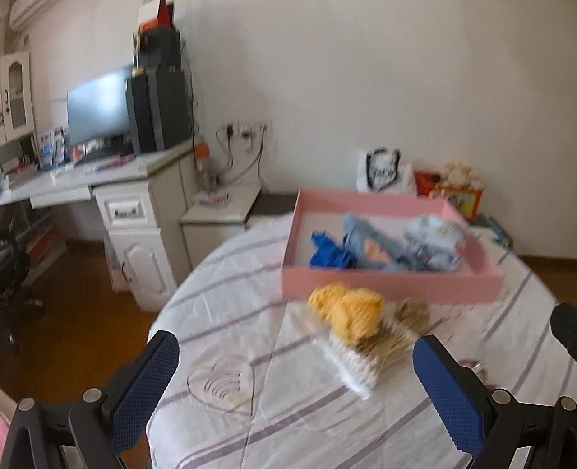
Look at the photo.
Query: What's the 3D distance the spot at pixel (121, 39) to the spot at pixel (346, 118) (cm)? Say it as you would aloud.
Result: one hundred ninety-two centimetres
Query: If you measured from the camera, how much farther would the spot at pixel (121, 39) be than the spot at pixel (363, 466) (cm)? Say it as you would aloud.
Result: one hundred forty centimetres
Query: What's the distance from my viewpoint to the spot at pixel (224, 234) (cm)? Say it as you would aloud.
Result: one hundred sixty centimetres
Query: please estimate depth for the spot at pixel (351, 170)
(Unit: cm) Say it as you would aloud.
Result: one hundred eighty-one centimetres
